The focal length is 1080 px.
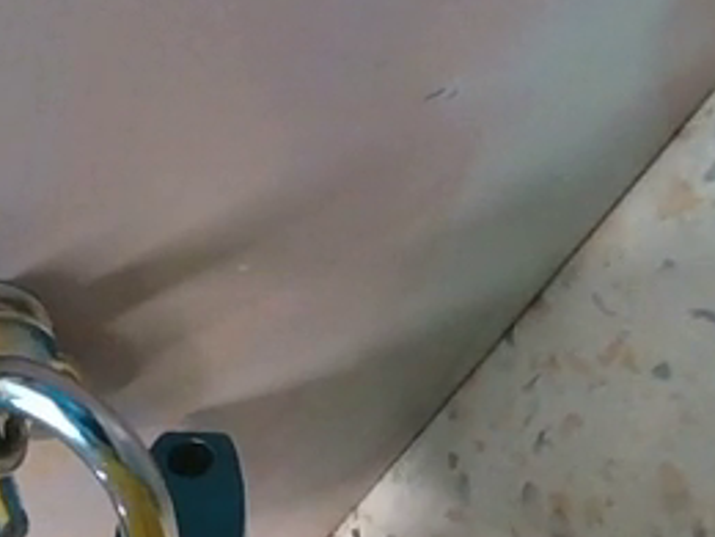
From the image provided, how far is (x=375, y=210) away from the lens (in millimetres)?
95

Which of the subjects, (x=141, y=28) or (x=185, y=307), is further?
(x=185, y=307)

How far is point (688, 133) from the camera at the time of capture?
0.331ft

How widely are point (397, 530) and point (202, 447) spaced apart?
0.04 metres

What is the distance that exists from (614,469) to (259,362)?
3.4 centimetres

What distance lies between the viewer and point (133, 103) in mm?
77

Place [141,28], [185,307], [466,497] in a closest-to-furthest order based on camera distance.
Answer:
[141,28] < [185,307] < [466,497]

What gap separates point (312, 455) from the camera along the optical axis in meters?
0.12

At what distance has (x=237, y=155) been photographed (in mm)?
85

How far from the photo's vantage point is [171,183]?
0.277 feet

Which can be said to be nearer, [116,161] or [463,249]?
[116,161]

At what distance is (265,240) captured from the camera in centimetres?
9.3

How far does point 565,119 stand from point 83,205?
0.04 metres

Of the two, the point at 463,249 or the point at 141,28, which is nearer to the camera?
the point at 141,28

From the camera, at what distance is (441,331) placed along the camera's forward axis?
11.2 cm

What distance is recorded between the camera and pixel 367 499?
0.433 feet

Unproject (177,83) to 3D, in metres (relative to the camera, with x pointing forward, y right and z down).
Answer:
(0.078, -0.013, -0.013)

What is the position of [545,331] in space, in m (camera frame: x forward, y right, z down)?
(0.112, 0.018, 0.006)

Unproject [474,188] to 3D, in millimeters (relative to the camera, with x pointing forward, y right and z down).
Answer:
(97, 10, -7)

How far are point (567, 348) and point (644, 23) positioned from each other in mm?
33

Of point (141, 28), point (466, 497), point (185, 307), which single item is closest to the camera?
point (141, 28)

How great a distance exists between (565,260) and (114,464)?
0.163ft

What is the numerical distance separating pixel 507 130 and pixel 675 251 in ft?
0.06
